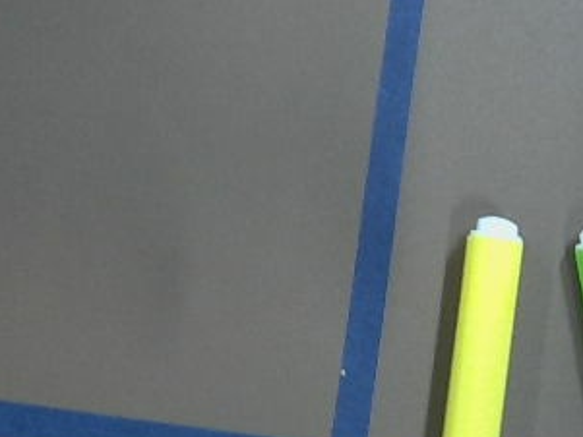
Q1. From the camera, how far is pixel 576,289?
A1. ~0.259 m.

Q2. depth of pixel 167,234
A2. ~0.260 m.

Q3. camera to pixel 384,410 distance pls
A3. ~0.256 m.

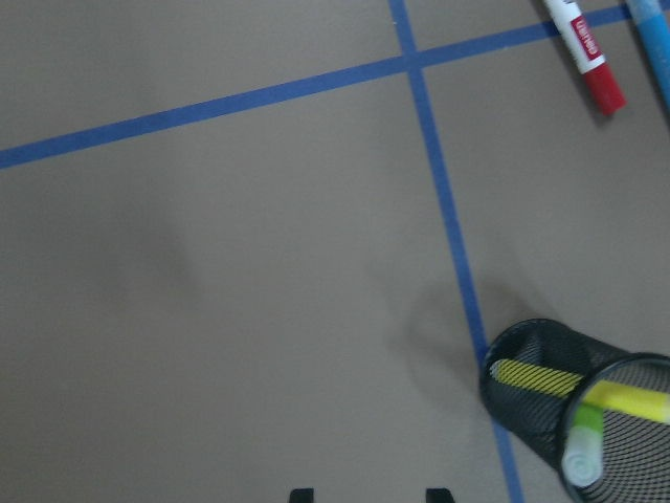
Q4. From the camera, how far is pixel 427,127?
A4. ~0.311 m.

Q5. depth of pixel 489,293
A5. ~0.326 m.

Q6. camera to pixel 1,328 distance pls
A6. ~0.290 m.

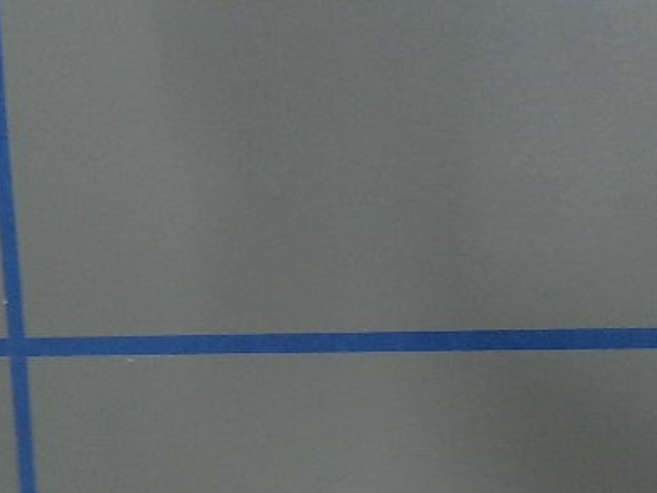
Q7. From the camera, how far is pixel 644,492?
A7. ~0.349 m.

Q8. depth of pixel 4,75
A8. ~0.429 m.

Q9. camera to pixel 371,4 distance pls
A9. ~0.377 m.

